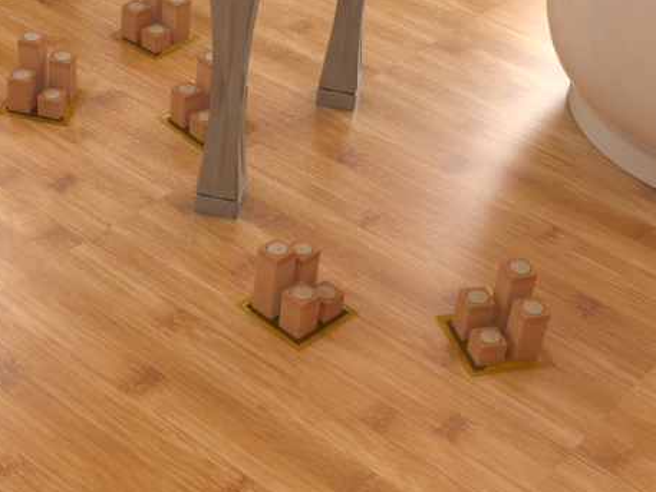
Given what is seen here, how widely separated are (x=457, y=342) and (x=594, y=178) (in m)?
0.58

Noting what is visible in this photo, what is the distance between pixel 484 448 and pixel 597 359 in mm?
291

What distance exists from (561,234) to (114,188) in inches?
31.2

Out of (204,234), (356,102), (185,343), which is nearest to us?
(185,343)

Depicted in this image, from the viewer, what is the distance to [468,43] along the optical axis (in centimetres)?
280

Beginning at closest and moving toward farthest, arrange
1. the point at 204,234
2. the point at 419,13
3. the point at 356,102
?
1. the point at 204,234
2. the point at 356,102
3. the point at 419,13

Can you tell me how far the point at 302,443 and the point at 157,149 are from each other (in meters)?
0.76

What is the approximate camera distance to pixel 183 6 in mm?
2621

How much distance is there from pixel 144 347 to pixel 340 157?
25.5 inches

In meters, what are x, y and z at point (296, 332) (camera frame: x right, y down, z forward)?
(-0.05, 0.13, 1.97)

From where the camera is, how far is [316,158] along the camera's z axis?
2.38 meters

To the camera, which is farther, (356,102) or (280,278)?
(356,102)

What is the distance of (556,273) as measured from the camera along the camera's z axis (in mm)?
2189

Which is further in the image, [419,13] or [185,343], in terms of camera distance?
[419,13]

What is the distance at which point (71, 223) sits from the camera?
2143 millimetres

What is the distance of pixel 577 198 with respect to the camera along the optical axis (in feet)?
7.79

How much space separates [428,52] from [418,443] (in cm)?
116

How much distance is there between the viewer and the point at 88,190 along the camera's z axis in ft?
7.30

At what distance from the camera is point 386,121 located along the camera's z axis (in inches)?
98.9

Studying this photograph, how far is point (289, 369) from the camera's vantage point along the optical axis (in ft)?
6.31

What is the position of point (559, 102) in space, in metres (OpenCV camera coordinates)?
(0.47, -0.29, 2.64)

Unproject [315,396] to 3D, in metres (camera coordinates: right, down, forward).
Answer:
(-0.02, 0.22, 1.88)

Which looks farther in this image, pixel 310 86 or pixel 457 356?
pixel 310 86
